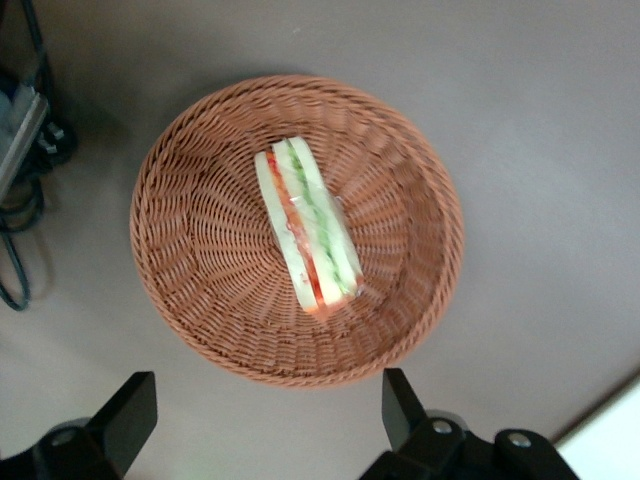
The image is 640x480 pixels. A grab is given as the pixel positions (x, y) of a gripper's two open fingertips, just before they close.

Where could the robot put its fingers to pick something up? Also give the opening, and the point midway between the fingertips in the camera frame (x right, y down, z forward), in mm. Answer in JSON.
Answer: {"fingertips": [[271, 285], [370, 233]], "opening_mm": 85, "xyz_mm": [-2, 11, 287]}

